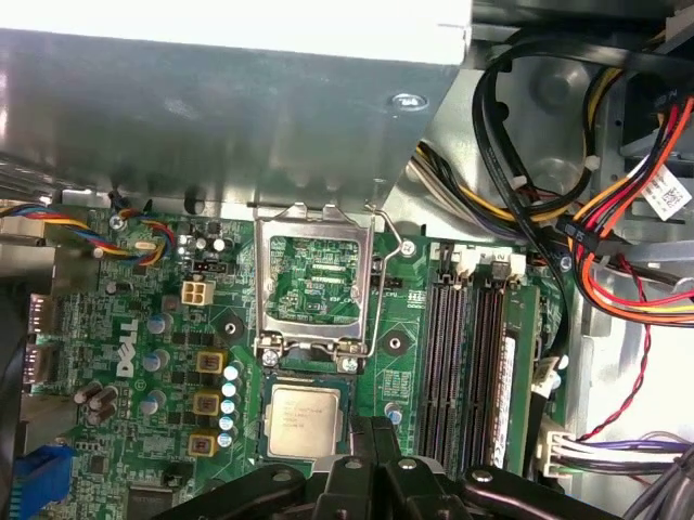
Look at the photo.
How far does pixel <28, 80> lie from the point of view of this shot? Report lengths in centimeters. Around 7.4 cm
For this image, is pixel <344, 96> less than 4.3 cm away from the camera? No
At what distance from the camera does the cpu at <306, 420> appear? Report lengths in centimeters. Around 19.0 cm
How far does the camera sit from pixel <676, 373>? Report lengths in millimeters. Around 209 mm
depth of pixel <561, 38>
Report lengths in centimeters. Around 20.7 cm
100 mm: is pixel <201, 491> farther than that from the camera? Yes
